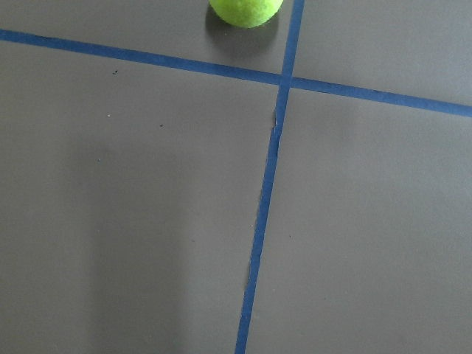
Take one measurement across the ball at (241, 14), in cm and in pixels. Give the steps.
Real size ~ 4.9 cm
Opposite edges: (216, 14), (275, 14)
Size in pixels = 275 - 216 = 59 px
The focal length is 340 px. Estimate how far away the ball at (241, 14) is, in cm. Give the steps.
Depth = focal length * real size / size in pixels = 340 * 4.9 / 59 = 28.2 cm
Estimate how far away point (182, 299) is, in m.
0.335
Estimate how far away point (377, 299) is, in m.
0.337
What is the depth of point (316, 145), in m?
0.325
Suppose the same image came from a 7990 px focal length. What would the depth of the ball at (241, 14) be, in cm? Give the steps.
Depth = focal length * real size / size in pixels = 7990 * 4.9 / 59 = 663.6 cm
